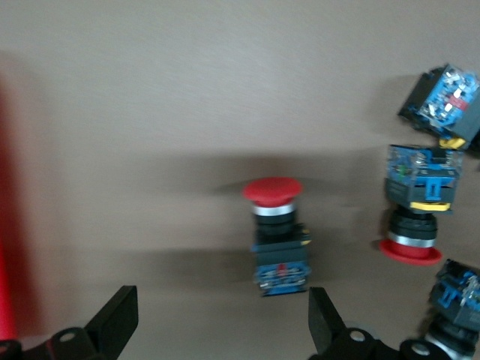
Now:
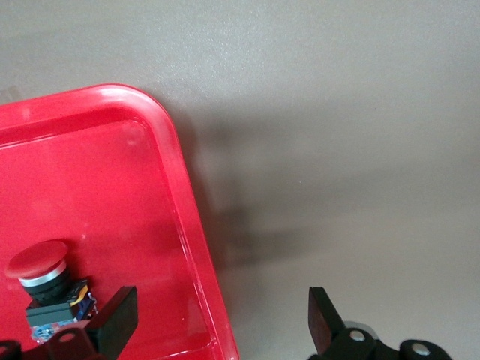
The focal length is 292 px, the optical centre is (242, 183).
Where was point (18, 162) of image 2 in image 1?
out of view
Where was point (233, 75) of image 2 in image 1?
[64, 61]
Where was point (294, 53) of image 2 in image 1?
[129, 52]
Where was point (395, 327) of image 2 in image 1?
out of view
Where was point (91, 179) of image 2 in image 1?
out of view
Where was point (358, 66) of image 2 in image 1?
[197, 79]
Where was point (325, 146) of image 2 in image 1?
[155, 157]
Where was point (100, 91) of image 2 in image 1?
out of view
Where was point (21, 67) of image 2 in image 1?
out of view
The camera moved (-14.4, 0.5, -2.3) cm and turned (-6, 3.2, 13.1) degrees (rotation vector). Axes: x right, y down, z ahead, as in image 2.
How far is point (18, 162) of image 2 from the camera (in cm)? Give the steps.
Match in image 1: out of view, so can't triangulate
Estimated depth: about 20.7 cm
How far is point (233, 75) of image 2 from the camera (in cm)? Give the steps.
Match in image 1: (64, 61)
Lens distortion: small
Without the rotation = (64, 61) rotated by (6, -3.2, -13.1) degrees = (3, 68)
Parallax in x = 3 - 233 = -230 px
Pixels from centre = 3 - 242 = -239 px
Depth = (focal length * move right - pixels from centre * move ahead) / parallax = (292 * (-14.4) - (-239) * (-2.3)) / (-230) = (-4204.8 - 549.7) / (-230) = -4754.5 / (-230) = 20.7 cm
